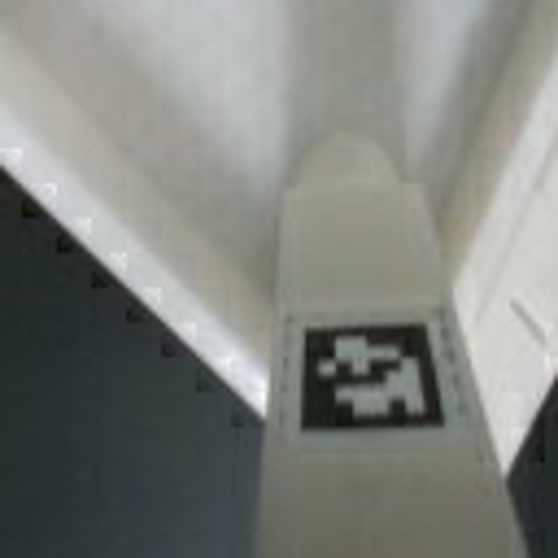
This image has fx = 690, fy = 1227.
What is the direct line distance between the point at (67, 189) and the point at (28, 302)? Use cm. ~4.1 cm
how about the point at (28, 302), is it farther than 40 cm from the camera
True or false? false
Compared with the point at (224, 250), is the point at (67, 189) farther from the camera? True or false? false
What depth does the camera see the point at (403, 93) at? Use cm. ~17.3 cm
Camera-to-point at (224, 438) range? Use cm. ~19.5 cm
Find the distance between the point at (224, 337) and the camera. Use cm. ~15.8 cm
